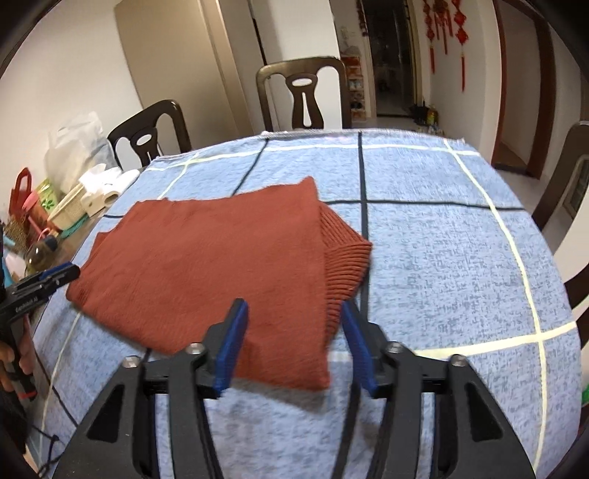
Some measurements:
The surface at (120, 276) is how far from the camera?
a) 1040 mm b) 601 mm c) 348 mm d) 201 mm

d) 201 mm

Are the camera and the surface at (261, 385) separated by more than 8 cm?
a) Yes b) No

a) Yes

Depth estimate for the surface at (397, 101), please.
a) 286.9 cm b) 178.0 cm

a) 286.9 cm

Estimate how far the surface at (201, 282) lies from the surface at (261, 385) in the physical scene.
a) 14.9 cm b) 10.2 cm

b) 10.2 cm

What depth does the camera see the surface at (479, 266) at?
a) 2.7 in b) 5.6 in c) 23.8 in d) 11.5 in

b) 5.6 in

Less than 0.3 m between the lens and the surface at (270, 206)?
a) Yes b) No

a) Yes

